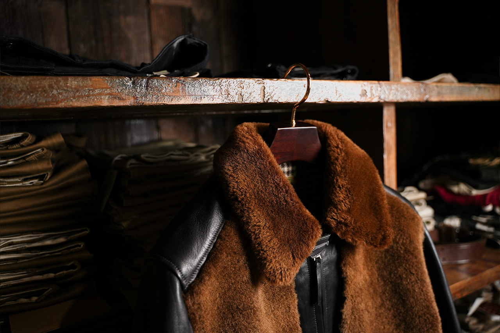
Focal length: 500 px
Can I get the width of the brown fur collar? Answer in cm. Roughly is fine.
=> 29
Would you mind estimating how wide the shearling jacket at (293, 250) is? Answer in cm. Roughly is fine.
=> 45
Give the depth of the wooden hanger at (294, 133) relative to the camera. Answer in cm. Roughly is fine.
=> 84
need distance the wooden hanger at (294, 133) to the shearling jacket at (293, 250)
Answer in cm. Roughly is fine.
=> 20
